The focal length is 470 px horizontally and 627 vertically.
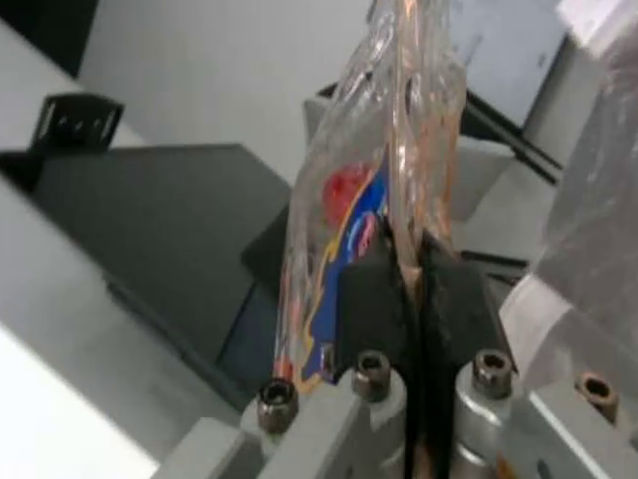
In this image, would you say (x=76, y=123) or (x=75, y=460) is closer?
(x=75, y=460)

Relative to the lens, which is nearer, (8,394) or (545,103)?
(8,394)

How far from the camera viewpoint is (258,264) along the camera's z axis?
1.10m

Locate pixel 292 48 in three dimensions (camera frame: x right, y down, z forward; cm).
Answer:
(-15.7, -89.1, 300.4)

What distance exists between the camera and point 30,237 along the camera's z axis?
1084 millimetres

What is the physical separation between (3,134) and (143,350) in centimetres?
65.8

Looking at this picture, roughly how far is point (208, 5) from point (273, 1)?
444 millimetres

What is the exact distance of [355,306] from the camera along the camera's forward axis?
10.9 cm

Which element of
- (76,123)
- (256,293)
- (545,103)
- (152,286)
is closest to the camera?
(152,286)

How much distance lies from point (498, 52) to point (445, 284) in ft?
8.85

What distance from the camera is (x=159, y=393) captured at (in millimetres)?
955

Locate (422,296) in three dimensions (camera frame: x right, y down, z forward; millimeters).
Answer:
(27, 11, 118)

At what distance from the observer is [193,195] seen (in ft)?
3.83

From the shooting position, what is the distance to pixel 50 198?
0.82 meters

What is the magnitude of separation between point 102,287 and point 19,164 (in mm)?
313

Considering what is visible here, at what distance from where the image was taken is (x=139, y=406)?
0.91m

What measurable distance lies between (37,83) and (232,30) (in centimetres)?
165.7

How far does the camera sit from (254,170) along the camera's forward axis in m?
1.58

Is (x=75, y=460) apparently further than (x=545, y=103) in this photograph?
No

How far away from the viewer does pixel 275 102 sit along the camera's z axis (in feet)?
10.13

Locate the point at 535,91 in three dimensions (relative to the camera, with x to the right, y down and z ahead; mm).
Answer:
(1166, -598, 2462)

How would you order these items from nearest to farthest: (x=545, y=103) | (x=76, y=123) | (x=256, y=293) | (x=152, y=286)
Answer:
(x=152, y=286)
(x=256, y=293)
(x=76, y=123)
(x=545, y=103)

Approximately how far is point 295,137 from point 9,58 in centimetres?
166.2
